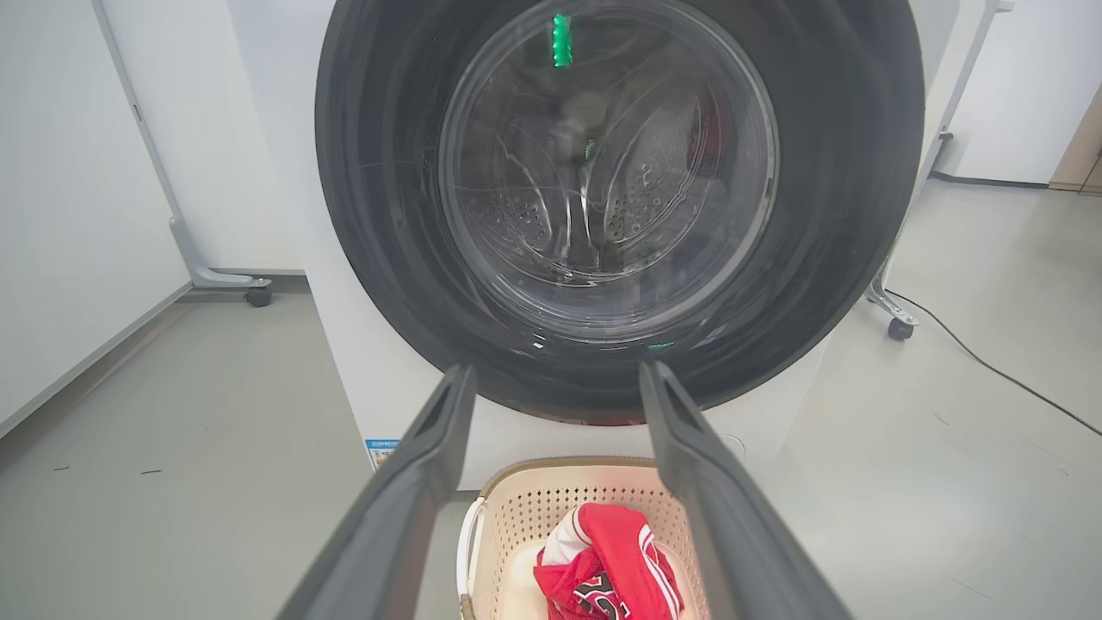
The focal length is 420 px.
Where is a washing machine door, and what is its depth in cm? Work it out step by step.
Location: (826, 172)
Edges: (329, 212), (904, 212)
Apparent size = 904 − 329 = 575 px
Physical size ≈ 43.2 cm
Depth = focal length × physical size ÷ apparent size = 420 × 43.2 ÷ 575 = 31.6 cm
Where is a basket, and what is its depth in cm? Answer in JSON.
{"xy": [551, 504], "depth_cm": 49.3}
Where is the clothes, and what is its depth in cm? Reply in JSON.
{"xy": [612, 560], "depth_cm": 38.6}
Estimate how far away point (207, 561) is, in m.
0.493
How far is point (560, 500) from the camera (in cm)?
49.2
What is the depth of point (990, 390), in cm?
81.6
